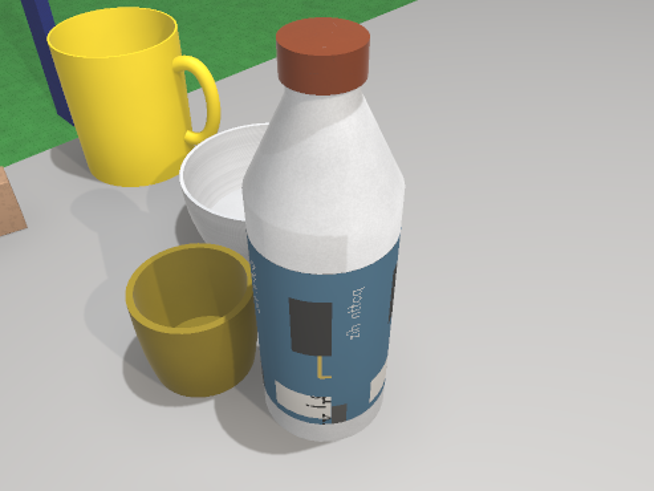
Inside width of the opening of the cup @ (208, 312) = 6cm
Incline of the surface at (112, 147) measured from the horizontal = 89 deg
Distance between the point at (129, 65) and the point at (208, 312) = 17cm
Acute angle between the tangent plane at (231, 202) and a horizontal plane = 1 deg
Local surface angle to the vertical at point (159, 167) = 2 deg
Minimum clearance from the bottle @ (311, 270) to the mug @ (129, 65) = 18cm
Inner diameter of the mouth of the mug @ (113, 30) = 8cm
